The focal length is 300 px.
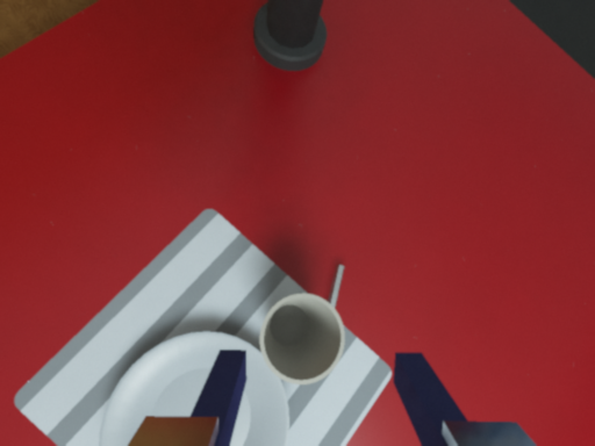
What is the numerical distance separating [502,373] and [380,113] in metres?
0.335

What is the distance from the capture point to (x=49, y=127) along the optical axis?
0.317m

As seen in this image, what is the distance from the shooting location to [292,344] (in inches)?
12.07

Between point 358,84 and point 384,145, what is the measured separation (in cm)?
8.8

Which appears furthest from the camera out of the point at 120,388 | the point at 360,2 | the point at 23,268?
the point at 360,2

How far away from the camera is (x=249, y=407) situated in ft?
0.947

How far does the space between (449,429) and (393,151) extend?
1.096 feet

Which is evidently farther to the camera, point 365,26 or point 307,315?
point 365,26

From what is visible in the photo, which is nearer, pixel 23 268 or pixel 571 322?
pixel 23 268

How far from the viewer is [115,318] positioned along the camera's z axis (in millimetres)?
290

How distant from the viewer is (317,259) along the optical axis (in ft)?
1.092

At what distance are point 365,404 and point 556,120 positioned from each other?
45.9cm

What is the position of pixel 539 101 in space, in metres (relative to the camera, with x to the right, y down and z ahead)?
(0.344, -0.172, 0.430)

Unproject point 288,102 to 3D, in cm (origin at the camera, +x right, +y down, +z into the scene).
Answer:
(-1.1, -14.5, 36.7)

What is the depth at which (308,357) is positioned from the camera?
0.267 metres

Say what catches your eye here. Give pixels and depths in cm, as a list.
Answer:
- cup (302, 338): 30.9 cm
- plate (181, 383): 28.4 cm

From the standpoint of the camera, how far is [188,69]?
0.355 metres

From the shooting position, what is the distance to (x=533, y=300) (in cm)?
36.4
